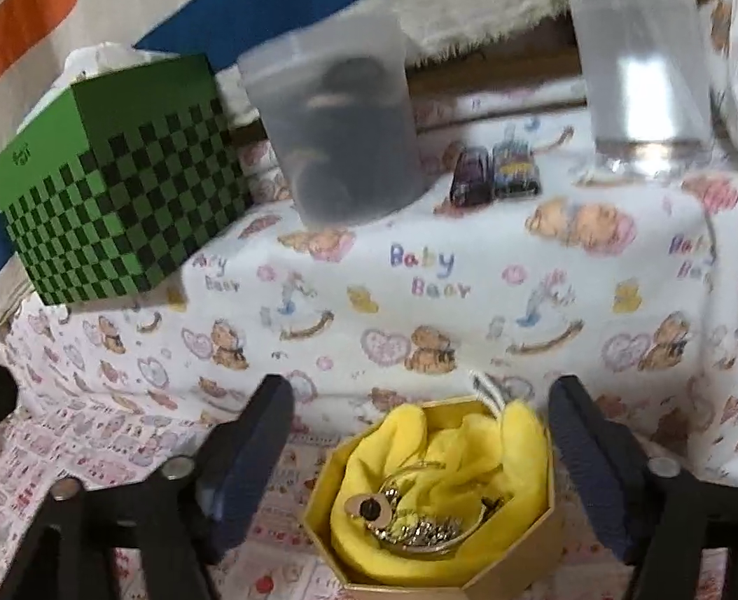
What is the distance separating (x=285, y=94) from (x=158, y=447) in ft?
0.986

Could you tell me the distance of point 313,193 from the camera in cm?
22.4

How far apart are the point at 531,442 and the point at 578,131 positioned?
0.634ft

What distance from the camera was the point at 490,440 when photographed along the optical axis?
0.678 ft

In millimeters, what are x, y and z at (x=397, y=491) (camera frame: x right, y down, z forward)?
(13, 103, 214)

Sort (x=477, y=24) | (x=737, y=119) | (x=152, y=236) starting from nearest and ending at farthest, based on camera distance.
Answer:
(x=737, y=119)
(x=477, y=24)
(x=152, y=236)

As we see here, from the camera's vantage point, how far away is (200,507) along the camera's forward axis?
7.1cm

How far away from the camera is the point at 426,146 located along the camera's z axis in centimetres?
27.7

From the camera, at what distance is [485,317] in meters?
0.199

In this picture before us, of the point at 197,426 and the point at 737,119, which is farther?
the point at 197,426

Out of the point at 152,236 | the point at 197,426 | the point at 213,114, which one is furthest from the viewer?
the point at 197,426

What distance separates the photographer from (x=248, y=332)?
260 millimetres

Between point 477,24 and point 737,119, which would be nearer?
point 737,119

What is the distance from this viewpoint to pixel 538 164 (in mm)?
219

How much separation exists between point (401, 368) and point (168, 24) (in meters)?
0.307

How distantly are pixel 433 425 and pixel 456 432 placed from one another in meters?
0.014

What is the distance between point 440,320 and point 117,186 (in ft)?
0.641

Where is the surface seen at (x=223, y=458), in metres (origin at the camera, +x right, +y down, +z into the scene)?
(-0.030, 0.032, 0.080)

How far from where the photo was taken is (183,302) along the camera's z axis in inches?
10.38

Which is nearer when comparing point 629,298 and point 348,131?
point 629,298

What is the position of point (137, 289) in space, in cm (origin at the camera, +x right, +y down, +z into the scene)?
(-14.5, -0.4, 24.0)

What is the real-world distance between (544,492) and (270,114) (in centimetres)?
22.5

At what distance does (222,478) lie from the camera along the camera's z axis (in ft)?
0.245
